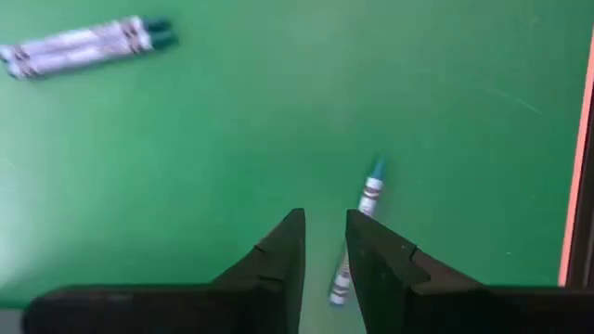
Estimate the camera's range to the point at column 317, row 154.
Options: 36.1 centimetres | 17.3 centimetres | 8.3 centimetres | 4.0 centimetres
17.3 centimetres
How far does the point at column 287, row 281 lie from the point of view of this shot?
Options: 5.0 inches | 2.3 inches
2.3 inches
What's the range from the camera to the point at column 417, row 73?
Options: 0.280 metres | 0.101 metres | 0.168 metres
0.168 metres
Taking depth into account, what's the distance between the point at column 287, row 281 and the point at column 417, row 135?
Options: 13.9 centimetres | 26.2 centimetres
13.9 centimetres
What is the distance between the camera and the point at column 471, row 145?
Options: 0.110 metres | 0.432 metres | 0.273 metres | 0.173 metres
0.173 metres
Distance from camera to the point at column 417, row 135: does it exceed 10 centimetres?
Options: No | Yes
Yes
